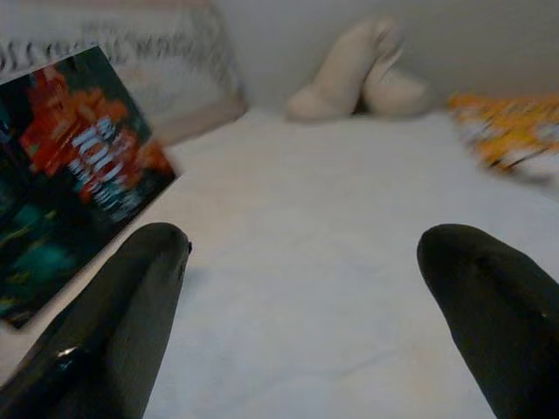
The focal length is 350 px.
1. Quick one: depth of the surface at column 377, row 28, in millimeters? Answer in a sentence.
Measured from the camera, the surface at column 377, row 28 is 1052 millimeters away.
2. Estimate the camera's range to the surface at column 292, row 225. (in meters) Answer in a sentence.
The surface at column 292, row 225 is at a depth of 0.544 meters.
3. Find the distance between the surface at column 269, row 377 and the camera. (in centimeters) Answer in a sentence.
In this image, the depth of the surface at column 269, row 377 is roughly 30.8 centimeters.
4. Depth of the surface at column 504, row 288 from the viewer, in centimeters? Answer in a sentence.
From where the picture was taken, the surface at column 504, row 288 is about 6.9 centimeters away.
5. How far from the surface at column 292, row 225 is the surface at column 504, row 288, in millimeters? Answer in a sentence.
The actual distance between the surface at column 504, row 288 and the surface at column 292, row 225 is close to 476 millimeters.
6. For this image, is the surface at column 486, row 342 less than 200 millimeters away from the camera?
Yes
